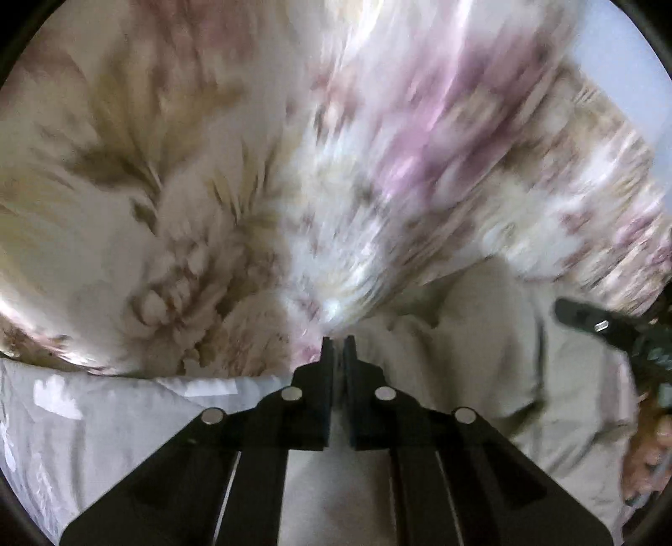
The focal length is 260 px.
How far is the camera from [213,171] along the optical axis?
0.455 feet

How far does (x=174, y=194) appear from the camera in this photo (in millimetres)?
121

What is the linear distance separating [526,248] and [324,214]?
10.60 inches

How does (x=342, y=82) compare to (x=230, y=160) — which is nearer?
(x=342, y=82)

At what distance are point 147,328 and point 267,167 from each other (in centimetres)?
14.1

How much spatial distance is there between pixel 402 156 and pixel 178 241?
14.6cm

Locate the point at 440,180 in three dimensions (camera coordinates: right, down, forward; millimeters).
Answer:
(57, -53, 129)

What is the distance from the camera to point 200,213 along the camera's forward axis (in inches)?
5.88

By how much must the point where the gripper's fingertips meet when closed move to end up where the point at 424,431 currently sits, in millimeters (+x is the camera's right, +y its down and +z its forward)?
(25, 9, -70)

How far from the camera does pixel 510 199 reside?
0.244 metres

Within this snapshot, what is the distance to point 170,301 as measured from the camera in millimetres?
156

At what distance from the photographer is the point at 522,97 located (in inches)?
3.16

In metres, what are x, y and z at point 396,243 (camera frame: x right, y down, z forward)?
(0.042, -0.023, 0.182)

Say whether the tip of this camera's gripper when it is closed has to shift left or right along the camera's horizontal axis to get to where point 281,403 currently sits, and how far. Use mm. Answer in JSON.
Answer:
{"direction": "left", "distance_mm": 19}

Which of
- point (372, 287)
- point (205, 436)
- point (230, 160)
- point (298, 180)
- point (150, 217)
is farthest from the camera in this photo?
point (372, 287)

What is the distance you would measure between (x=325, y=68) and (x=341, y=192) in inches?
3.41

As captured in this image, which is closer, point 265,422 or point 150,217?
point 265,422

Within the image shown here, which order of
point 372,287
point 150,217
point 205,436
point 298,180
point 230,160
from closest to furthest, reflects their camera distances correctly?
point 205,436
point 150,217
point 230,160
point 298,180
point 372,287

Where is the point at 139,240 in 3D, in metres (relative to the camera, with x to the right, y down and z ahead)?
(-0.108, -0.020, 0.111)

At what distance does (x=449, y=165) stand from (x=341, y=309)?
0.191 m

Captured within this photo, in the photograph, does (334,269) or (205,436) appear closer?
(205,436)

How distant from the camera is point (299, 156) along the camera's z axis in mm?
161

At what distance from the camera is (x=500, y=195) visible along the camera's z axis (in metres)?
0.247

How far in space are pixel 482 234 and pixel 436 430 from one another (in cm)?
29.6

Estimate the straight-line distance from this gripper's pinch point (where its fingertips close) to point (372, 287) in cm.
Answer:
11.0

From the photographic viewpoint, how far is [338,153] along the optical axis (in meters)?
0.153

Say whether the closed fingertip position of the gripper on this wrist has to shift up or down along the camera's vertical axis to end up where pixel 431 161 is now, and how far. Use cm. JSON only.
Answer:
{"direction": "up", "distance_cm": 9.7}
